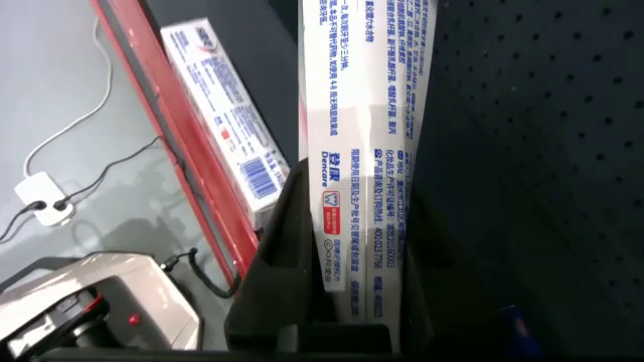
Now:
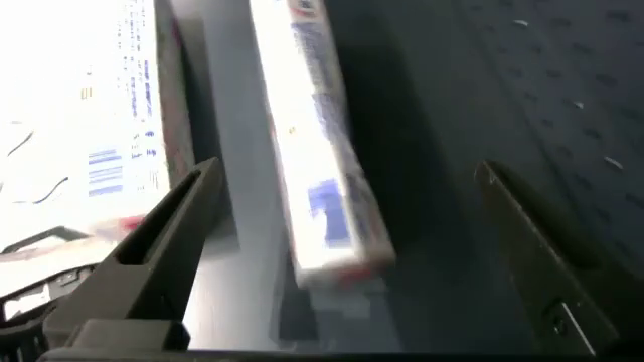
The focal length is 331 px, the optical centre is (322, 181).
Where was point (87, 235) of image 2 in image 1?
[255, 218]
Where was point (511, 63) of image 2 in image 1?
[446, 62]
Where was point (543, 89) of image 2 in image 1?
[468, 78]
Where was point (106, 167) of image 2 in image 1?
[259, 177]
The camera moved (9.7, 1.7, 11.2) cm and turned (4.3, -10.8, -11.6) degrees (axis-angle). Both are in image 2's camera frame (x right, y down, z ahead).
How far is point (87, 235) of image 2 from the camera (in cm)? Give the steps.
In image 1: (255, 218)
Lens distortion: small
Corrected for the turn = (255, 218) rotated by (-4.3, 10.8, 11.6) degrees = (309, 234)
Shift in x = 309 - 87 = 222 px
Pixels from centre = 309 - 322 = -13 px
Depth = (focal length * move right - pixels from centre * move ahead) / shift = (331 * 9.7 - (-13) * 11.2) / 222 = (3210.7 - (-145.6)) / 222 = 3356.3 / 222 = 15.1 cm
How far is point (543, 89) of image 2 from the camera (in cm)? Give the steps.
In image 1: (468, 78)
Lens distortion: small
Corrected for the turn = (468, 78) rotated by (-4.3, 10.8, 11.6) degrees = (564, 135)
Shift in y = 135 - 89 = 46 px
Pixels from centre = 135 - 181 = -46 px
Depth = (focal length * move down - pixels from centre * move ahead) / shift = (331 * 1.7 - (-46) * 11.2) / 46 = (562.7 - (-515.2)) / 46 = 1077.9 / 46 = 23.4 cm
